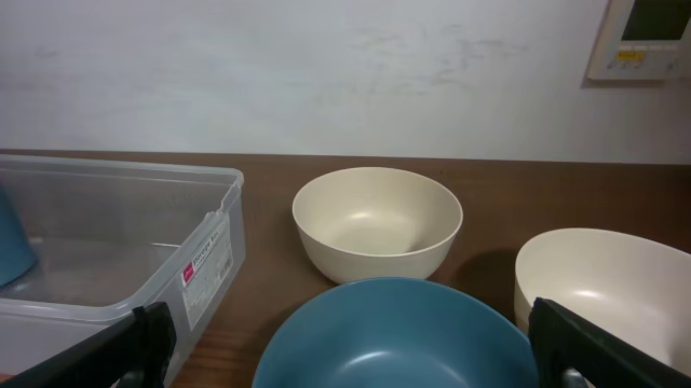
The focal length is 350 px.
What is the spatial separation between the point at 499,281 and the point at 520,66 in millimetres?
371

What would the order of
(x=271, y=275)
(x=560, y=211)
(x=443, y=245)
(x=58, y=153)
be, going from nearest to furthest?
(x=443, y=245), (x=271, y=275), (x=560, y=211), (x=58, y=153)

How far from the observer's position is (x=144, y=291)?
20.9cm

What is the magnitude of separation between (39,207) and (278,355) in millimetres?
357

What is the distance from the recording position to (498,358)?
227 millimetres

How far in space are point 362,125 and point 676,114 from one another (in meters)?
0.52

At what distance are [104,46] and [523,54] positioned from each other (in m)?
0.67

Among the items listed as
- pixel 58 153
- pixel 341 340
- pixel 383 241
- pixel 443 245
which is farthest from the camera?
pixel 58 153

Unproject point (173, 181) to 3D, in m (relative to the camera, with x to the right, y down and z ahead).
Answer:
(-0.170, -0.011, 0.352)

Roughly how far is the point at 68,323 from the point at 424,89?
0.54 meters

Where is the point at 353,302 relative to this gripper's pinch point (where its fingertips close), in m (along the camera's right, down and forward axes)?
(0.008, 0.045, 0.160)

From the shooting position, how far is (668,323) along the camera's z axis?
28.6cm

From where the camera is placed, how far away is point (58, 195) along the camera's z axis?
37.9 centimetres

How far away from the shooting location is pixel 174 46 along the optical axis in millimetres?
565

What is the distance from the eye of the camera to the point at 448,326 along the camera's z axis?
0.824 feet

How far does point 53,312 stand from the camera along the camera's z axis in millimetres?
196

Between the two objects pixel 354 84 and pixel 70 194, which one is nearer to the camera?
pixel 70 194

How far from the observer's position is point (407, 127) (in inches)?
23.94

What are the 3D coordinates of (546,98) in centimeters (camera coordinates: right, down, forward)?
(33.5, -15.4, 57.0)

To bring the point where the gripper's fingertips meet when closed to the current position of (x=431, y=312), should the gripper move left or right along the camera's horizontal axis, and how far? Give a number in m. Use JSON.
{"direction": "right", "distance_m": 0.065}

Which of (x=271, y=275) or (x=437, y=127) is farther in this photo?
(x=437, y=127)

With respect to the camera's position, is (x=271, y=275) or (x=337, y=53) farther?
(x=337, y=53)

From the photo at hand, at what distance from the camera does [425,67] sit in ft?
1.83

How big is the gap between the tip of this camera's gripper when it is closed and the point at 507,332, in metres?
0.17

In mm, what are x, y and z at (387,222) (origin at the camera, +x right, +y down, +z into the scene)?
(55, 37, 434)

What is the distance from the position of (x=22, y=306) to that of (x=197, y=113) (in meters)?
0.47

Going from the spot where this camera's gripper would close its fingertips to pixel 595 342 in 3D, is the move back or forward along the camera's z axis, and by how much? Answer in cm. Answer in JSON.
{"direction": "back", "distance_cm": 2.4}
